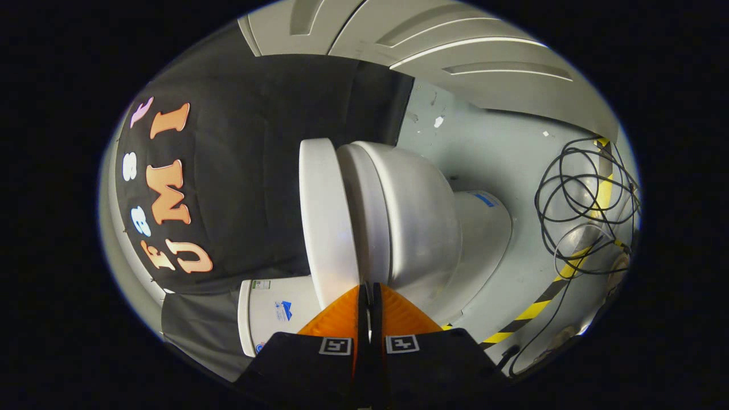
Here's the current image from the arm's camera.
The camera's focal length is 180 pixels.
grey floor visible: Yes.
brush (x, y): Not in view.
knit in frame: No.
range to pixel (453, 136): 626 millimetres.
which farther pixel (433, 142) or pixel (250, 320): Pixel (433, 142).
